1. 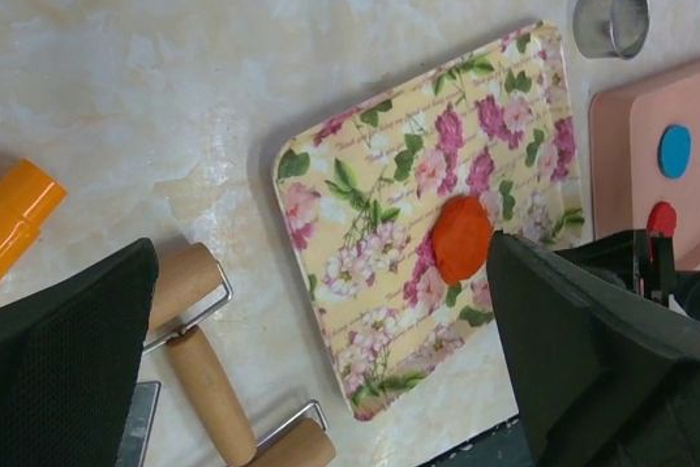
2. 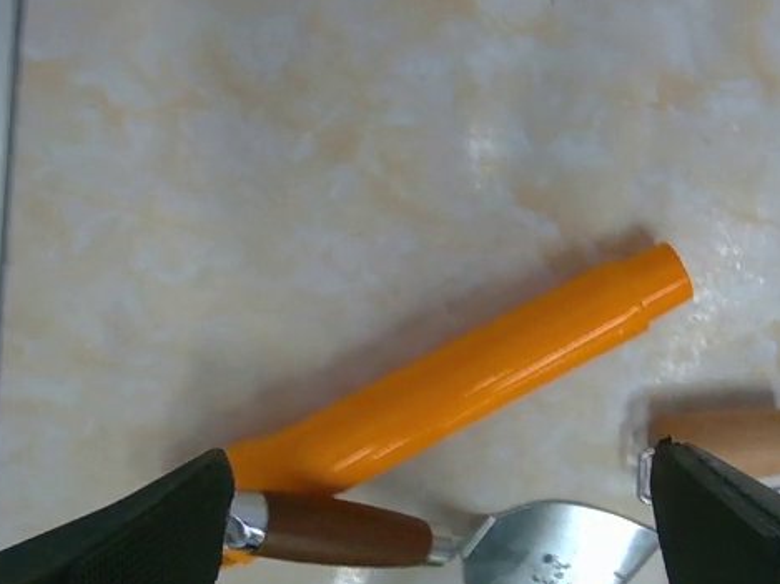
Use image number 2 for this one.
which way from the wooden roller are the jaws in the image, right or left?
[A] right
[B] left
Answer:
B
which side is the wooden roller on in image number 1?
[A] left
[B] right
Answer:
A
